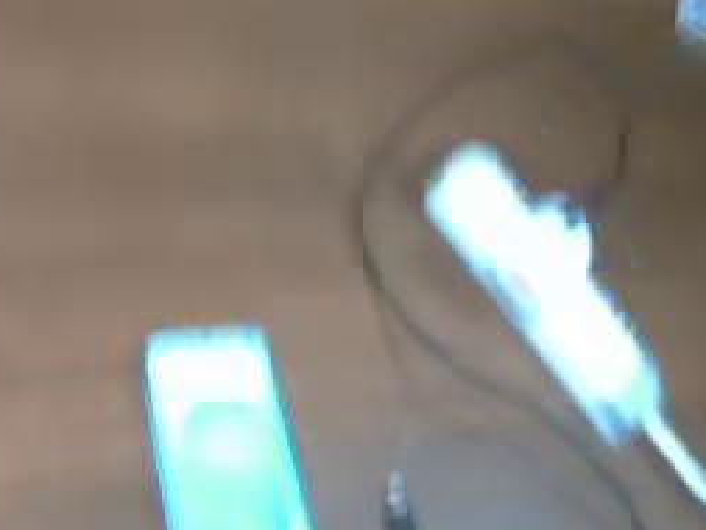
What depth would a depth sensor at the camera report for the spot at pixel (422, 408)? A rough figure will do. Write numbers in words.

fifty-four centimetres

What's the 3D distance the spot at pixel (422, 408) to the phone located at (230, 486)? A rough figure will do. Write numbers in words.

thirteen centimetres

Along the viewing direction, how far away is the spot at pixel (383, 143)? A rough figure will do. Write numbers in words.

sixty-two centimetres

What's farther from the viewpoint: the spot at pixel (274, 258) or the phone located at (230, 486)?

the spot at pixel (274, 258)

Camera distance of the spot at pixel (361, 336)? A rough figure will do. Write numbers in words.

fifty-four centimetres

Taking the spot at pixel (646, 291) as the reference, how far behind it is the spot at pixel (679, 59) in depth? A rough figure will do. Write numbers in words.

eighteen centimetres

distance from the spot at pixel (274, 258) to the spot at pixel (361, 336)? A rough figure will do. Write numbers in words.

seven centimetres

